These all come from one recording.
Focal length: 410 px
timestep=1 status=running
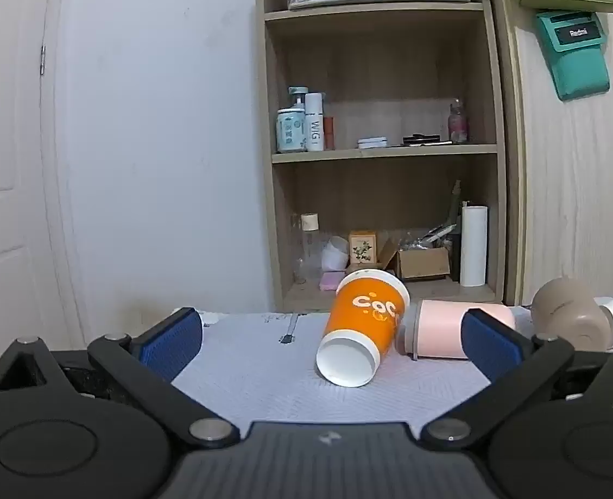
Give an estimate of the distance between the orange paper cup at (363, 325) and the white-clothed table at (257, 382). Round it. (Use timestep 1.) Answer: ~12 centimeters
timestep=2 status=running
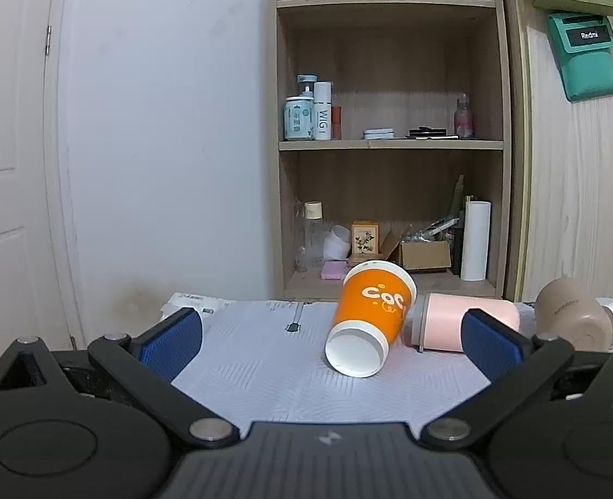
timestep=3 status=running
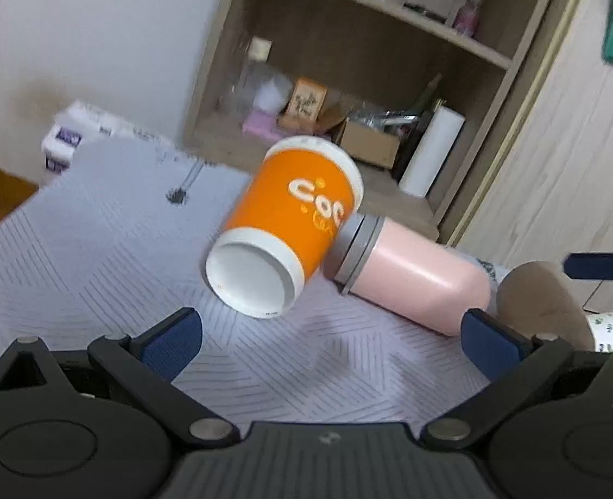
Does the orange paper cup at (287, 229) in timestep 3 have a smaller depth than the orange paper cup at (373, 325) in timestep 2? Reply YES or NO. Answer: YES
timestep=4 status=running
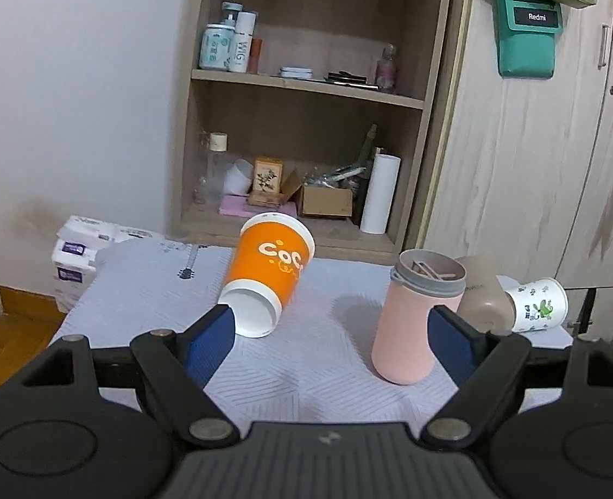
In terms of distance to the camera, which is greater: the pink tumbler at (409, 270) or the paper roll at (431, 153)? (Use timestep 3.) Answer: The paper roll
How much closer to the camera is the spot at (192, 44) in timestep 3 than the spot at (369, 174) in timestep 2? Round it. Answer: 16 centimeters
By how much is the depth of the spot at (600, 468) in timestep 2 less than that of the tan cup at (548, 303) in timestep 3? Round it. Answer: 23 centimeters
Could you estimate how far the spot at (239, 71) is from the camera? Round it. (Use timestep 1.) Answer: ~112 centimeters
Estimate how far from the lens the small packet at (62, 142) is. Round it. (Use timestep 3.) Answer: ~72 centimeters
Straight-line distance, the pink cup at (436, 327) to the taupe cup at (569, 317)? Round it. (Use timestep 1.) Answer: ~14 centimeters
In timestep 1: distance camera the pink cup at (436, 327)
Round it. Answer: ~40 centimeters
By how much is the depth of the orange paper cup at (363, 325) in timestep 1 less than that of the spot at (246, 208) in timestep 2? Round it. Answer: 83 centimeters
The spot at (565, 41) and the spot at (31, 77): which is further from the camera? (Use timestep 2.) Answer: The spot at (31, 77)
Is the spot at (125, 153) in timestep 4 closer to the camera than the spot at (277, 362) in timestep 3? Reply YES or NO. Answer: NO
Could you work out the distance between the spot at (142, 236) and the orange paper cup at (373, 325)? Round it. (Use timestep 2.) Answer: ~111 centimeters
